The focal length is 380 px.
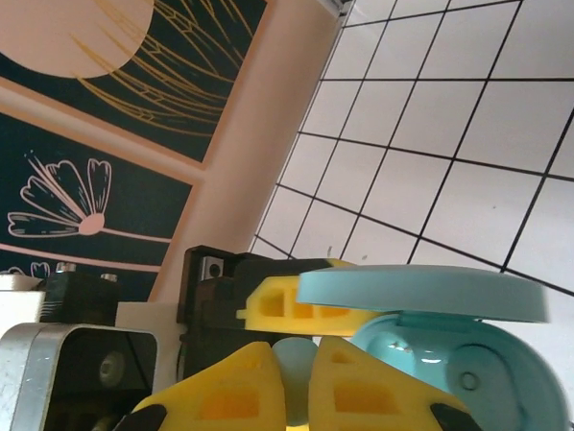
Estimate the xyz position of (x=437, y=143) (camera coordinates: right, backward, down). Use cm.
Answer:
(18.6, -46.9, -8.9)

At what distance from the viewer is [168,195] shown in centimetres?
65.8

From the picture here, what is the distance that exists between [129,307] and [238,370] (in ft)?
0.269

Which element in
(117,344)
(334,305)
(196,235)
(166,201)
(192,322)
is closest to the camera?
(334,305)

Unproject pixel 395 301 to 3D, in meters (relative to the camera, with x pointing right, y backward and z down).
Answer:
(0.022, -0.077, 0.018)

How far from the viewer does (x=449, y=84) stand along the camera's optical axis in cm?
48.0

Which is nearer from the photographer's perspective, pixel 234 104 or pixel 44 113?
pixel 44 113

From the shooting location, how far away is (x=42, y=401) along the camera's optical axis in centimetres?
9.1

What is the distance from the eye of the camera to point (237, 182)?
28.44 inches

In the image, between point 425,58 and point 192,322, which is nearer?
point 192,322

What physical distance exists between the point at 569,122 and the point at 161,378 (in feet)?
1.390

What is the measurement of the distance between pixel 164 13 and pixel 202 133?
19.0 cm

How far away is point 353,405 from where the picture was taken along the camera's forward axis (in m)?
0.069

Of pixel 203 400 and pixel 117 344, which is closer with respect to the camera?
pixel 203 400

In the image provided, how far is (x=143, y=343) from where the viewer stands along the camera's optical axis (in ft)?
0.406

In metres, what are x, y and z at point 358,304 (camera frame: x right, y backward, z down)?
(0.015, -0.082, 0.019)

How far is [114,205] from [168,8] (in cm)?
32.0

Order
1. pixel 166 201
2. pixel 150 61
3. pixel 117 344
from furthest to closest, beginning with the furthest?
pixel 166 201
pixel 150 61
pixel 117 344

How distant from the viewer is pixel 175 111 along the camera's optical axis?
0.632 metres

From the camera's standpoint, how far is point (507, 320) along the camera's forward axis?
7.5 centimetres

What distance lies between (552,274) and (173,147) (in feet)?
1.822

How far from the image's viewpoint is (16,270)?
1.806ft

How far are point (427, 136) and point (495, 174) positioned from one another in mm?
105
